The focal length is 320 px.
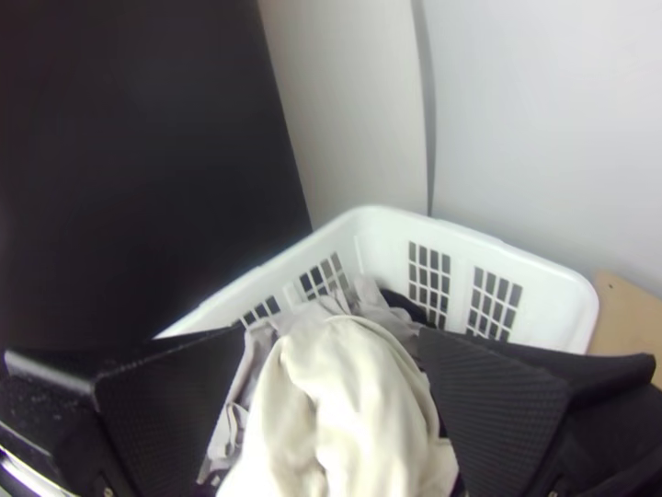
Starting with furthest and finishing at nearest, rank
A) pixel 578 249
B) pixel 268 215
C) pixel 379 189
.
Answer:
pixel 268 215, pixel 379 189, pixel 578 249

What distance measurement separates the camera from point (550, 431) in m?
0.042

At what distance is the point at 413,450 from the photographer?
8.86 inches

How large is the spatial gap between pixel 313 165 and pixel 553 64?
79.7cm

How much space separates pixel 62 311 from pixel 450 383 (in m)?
0.974

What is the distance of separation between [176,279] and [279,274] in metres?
0.568

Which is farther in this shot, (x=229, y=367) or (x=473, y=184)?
(x=473, y=184)

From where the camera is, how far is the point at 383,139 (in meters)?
0.714

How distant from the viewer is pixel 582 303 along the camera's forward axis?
266 millimetres

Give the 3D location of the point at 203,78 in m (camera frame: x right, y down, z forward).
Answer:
(-0.365, -0.490, 0.766)

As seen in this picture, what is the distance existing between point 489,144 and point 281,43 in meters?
0.689

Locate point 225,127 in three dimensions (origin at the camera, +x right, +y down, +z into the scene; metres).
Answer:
(-0.313, -0.362, 0.861)

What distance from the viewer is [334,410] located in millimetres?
262

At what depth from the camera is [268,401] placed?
0.279 m

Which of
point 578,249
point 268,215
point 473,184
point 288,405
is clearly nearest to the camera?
point 288,405

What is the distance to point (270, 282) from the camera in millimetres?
463

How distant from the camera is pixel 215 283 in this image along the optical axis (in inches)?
38.52

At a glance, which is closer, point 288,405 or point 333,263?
point 288,405

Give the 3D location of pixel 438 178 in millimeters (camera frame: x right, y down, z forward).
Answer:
(229, -151, 641)

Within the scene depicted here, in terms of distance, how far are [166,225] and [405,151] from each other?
0.669m

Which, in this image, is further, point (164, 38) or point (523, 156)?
point (164, 38)

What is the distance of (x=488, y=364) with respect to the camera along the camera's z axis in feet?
0.214

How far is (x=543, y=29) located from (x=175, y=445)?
0.566 metres
